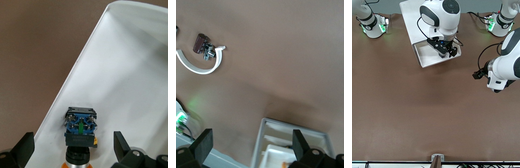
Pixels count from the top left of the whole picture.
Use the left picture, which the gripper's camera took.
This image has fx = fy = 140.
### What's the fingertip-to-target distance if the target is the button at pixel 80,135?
~1.3 cm.

